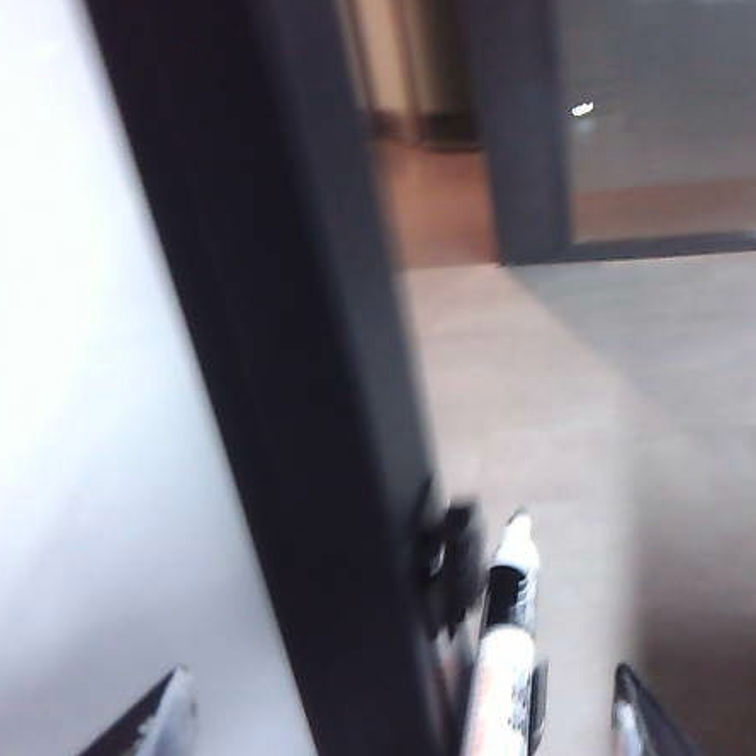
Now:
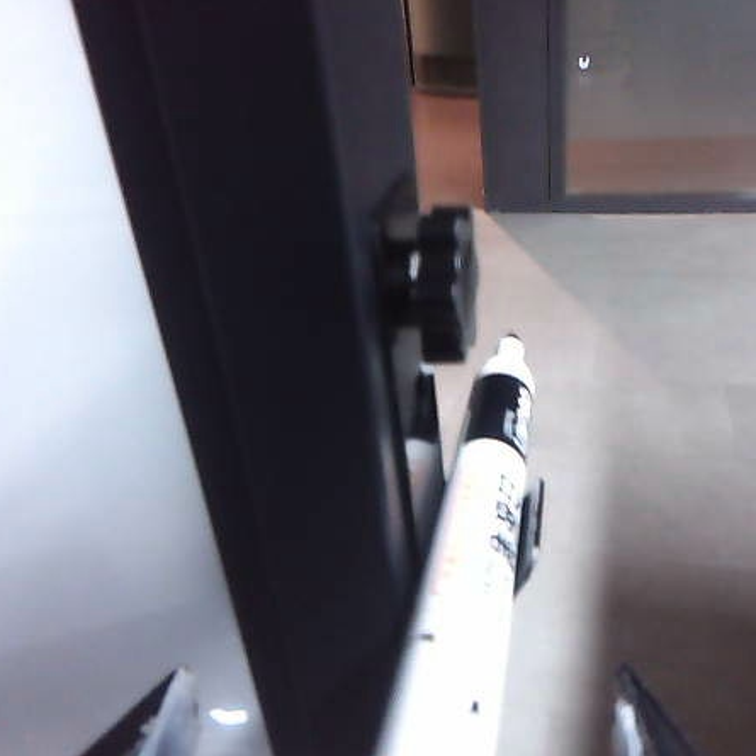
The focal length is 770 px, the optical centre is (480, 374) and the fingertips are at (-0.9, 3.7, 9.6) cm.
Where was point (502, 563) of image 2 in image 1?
[516, 741]
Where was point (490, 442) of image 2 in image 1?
[502, 632]
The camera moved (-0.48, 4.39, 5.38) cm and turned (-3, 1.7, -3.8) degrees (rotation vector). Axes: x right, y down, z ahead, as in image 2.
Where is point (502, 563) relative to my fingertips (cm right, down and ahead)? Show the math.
In image 1: (516, 741)
Lens distortion: small
With the camera's turn undone = (516, 741) rotated by (3, -1.7, 3.8) degrees = (470, 693)
Shift in y = 693 − 563 = 130 px
Pixels from centre = 693 − 374 = 319 px
Depth = (focal length × move down − pixels from centre × move ahead) ÷ shift = (770 × 4.39 − 319 × 5.38) ÷ 130 = (3380.3 − 1716.22) ÷ 130 = 1664.08 ÷ 130 = 12.8 cm
Right of the camera = (x − centre x) × depth ÷ focal length = (502 − 480) × 12.8 ÷ 770 = 0.4 cm
Down from the camera = (y − centre y) × depth ÷ focal length = (563 − 374) × 12.8 ÷ 770 = 3.1 cm
Offset = (right, down, depth) − fingertips = (0.4, 3.1, 12.8) − (-0.9, 3.7, 9.6) = (1.3, -0.6, 3.2) cm
Between the fingers? no
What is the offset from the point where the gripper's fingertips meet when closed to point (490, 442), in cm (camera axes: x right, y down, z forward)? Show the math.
In image 1: (502, 632)
Lens distortion: small
With the camera's turn undone = (502, 632) rotated by (3, -1.7, 3.8) degrees = (463, 588)
Shift in y = 588 − 442 = 146 px
Pixels from centre = 588 − 374 = 214 px
Depth = (focal length × move down − pixels from centre × move ahead) ÷ shift = (770 × 4.39 − 214 × 5.38) ÷ 146 = (3380.3 − 1151.32) ÷ 146 = 2228.98 ÷ 146 = 15.3 cm
Right of the camera = (x − centre x) × depth ÷ focal length = (490 − 480) × 15.3 ÷ 770 = 0.2 cm
Down from the camera = (y − centre y) × depth ÷ focal length = (442 − 374) × 15.3 ÷ 770 = 1.4 cm
Offset = (right, down, depth) − fingertips = (0.2, 1.4, 15.3) − (-0.9, 3.7, 9.6) = (1.1, -2.3, 5.7) cm
Between the fingers? no
